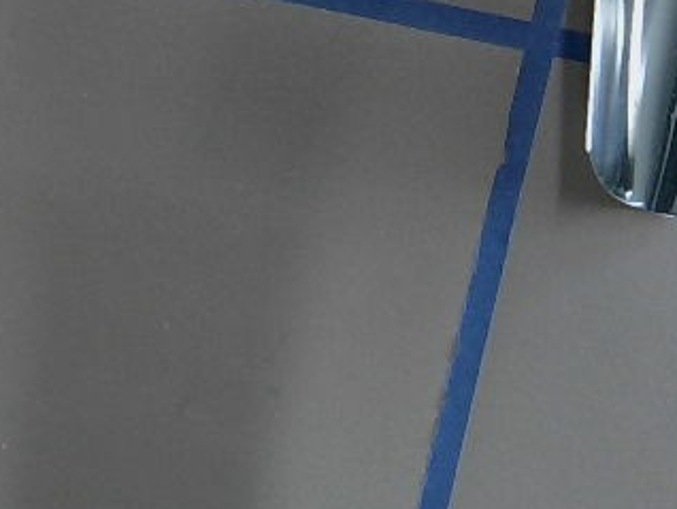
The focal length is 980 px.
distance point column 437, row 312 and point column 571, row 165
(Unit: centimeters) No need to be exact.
approximately 7 centimeters
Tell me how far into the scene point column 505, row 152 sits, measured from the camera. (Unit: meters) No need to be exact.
approximately 0.34 meters
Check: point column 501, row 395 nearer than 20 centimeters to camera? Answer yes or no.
no
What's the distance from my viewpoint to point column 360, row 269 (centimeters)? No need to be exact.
approximately 34 centimeters
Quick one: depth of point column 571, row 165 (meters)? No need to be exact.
approximately 0.34 meters
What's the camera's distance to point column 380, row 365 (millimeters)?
approximately 340 millimeters
